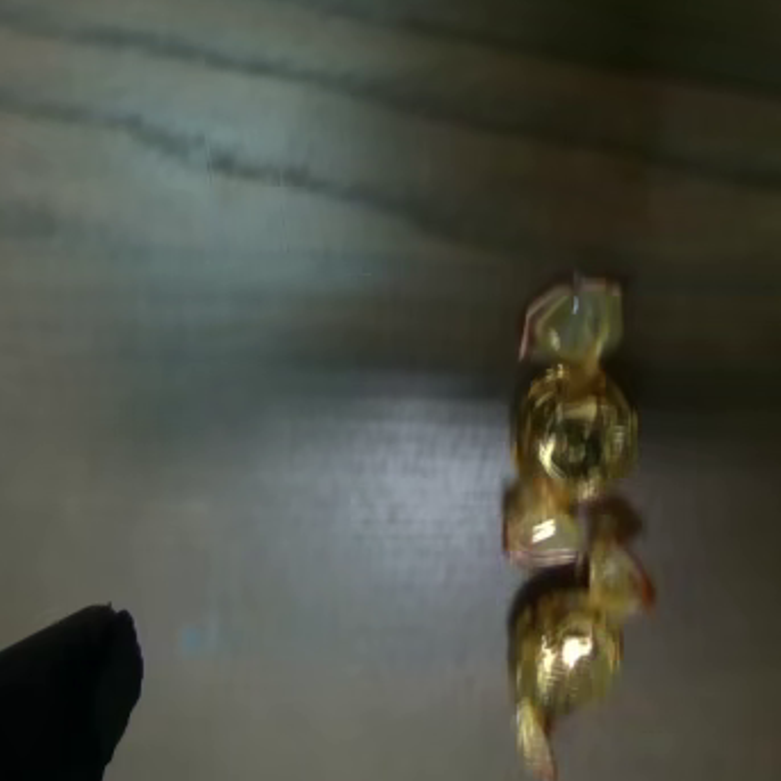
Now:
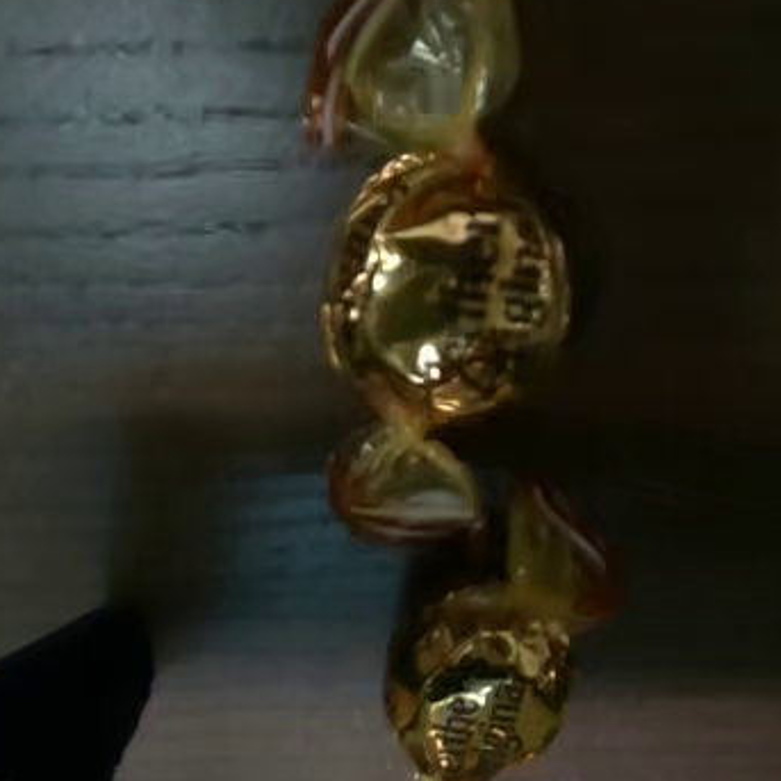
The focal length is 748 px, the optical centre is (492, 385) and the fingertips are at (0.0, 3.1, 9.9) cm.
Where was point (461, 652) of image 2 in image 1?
[559, 631]
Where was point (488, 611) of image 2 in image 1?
[576, 609]
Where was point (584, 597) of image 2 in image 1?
[632, 601]
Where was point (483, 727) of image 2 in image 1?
[572, 674]
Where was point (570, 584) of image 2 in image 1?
[625, 592]
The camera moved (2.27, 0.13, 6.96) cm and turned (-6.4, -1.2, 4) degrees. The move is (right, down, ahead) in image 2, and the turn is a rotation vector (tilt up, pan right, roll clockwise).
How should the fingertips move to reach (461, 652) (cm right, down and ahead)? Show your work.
Match in image 1: (559, 631)
Lens distortion: small
Without the rotation = (559, 631) rotated by (6.4, 1.2, -4) degrees = (586, 536)
Parallax in x = 586 - 461 = 125 px
Pixels from centre = 586 - 492 = 94 px
Depth = (focal length × move right - pixels from centre × move ahead) / parallax = (748 × 2.27 - 94 × 6.96) / 125 = (1697.96 - 654.24) / 125 = 1043.72 / 125 = 8.3 cm
Right of the camera = (x - centre x) × depth / focal length = (461 - 492) × 8.3 / 748 = -0.3 cm
Down from the camera = (y - centre y) × depth / focal length = (652 - 385) × 8.3 / 748 = 3.0 cm
From the fingertips = (right, down, depth) - fingertips = (-0.3, 3.0, 8.3) - (0.0, 3.1, 9.9) = (-0.3, -0.1, -1.6) cm
Would the fingertips close on that exact spot? yes
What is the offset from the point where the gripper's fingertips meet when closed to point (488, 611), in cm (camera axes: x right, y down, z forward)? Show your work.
Match in image 1: (576, 609)
Lens distortion: small
Without the rotation = (576, 609) rotated by (6.4, 1.2, -4) degrees = (602, 514)
Parallax in x = 602 - 488 = 114 px
Pixels from centre = 602 - 492 = 110 px
Depth = (focal length × move right - pixels from centre × move ahead) / parallax = (748 × 2.27 - 110 × 6.96) / 114 = (1697.96 - 765.6) / 114 = 932.36 / 114 = 8.2 cm
Right of the camera = (x - centre x) × depth / focal length = (488 - 492) × 8.2 / 748 = 0.0 cm
Down from the camera = (y - centre y) × depth / focal length = (611 - 385) × 8.2 / 748 = 2.5 cm
From the fingertips = (right, down, depth) - fingertips = (0.0, 2.5, 8.2) - (0.0, 3.1, 9.9) = (0.0, -0.6, -1.7) cm
Would the fingertips close on that exact spot? maybe
